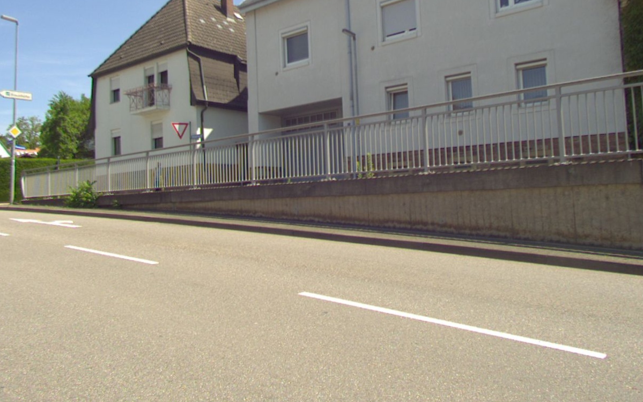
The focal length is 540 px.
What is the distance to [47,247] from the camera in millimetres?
9883

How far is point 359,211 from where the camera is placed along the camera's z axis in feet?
37.0

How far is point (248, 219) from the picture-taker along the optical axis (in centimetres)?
1325

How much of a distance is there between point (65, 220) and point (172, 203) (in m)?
3.47

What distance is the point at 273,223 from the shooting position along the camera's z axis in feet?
40.3

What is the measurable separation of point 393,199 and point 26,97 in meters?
20.1

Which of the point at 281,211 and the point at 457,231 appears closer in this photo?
the point at 457,231

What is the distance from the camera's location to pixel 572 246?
27.5 feet

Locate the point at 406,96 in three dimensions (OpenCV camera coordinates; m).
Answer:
(2.87, -3.45, 18.02)

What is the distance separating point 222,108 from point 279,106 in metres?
5.14

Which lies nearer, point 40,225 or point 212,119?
point 40,225

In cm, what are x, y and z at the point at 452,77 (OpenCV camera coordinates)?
(407, -375, 1652)

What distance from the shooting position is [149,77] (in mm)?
26430

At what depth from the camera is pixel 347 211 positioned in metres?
11.5

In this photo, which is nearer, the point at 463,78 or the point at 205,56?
the point at 463,78

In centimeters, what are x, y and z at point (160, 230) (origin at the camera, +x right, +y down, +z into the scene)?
(-378, 66, 1246)

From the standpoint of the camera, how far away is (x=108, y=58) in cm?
2912

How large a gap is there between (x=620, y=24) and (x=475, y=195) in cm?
770

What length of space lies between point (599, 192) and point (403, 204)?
3498mm

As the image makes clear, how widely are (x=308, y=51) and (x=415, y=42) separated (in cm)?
457

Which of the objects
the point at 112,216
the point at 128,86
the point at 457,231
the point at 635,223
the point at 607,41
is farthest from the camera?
the point at 128,86

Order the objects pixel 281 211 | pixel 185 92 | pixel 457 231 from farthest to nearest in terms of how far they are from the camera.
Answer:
pixel 185 92
pixel 281 211
pixel 457 231

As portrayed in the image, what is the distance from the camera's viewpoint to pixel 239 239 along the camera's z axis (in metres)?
10.6
